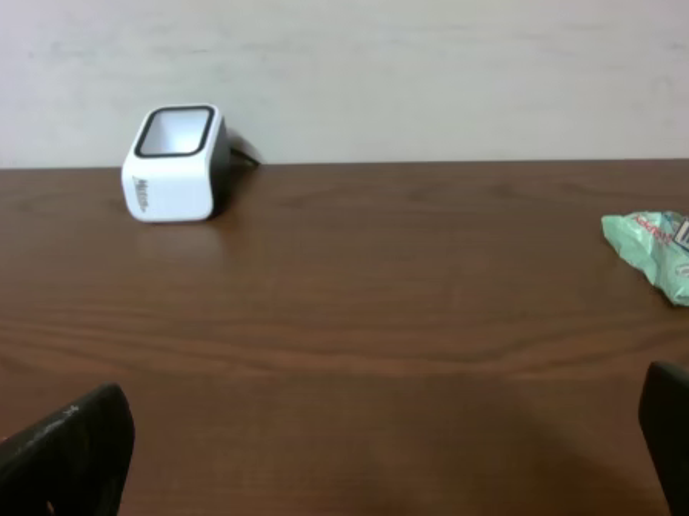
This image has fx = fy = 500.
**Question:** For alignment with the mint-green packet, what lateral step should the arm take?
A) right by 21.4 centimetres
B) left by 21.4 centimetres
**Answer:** A)

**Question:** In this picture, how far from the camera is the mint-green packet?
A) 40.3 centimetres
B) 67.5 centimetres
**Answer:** A)

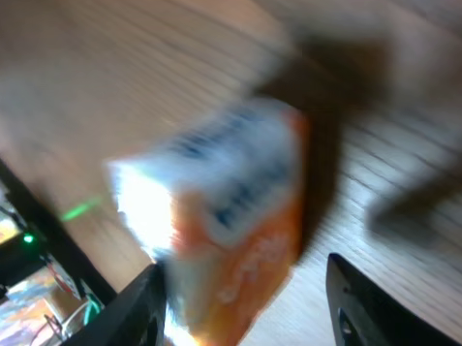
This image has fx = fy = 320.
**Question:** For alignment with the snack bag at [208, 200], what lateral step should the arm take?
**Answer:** left by 0.7 centimetres

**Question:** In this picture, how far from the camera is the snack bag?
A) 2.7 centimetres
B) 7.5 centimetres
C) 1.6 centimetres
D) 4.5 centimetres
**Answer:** B)

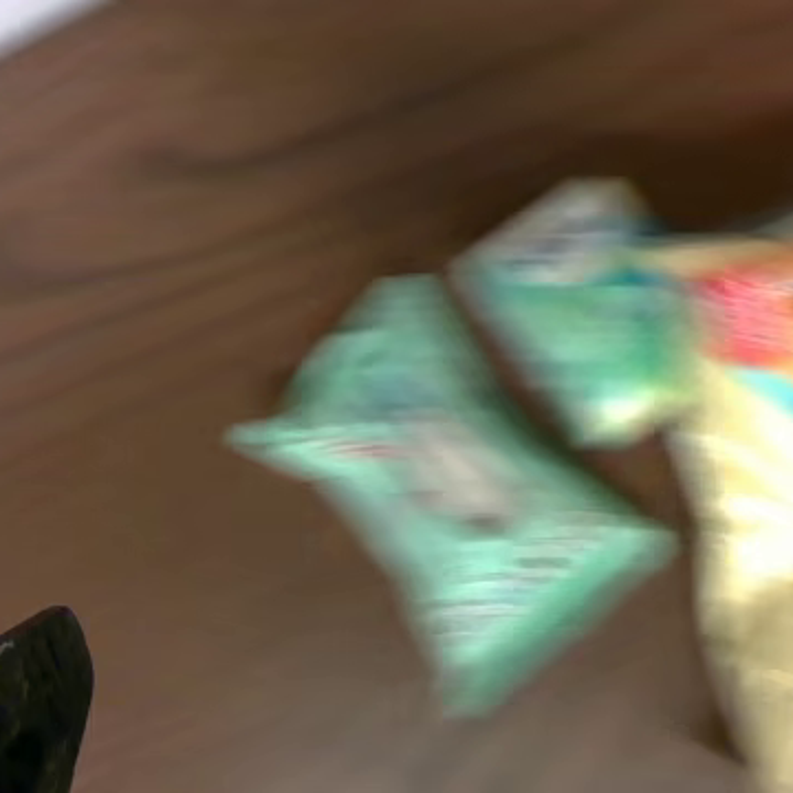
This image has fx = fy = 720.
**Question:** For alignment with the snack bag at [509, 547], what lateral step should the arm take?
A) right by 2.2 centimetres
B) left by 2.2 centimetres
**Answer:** A)

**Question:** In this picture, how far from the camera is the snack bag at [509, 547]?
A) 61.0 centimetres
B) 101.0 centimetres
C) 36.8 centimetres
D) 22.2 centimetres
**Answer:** D)

